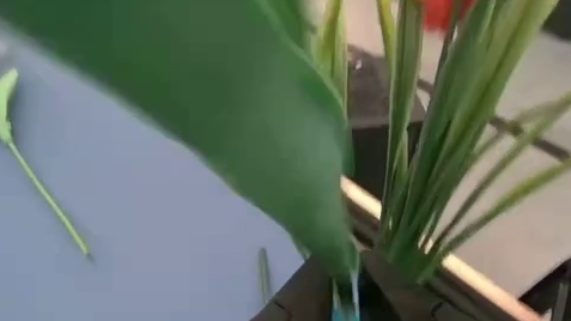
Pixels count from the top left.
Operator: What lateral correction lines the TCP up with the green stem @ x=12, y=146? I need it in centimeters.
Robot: Left by 29.7 centimeters.
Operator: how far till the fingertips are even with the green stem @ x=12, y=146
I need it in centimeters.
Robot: Around 26.8 centimeters.
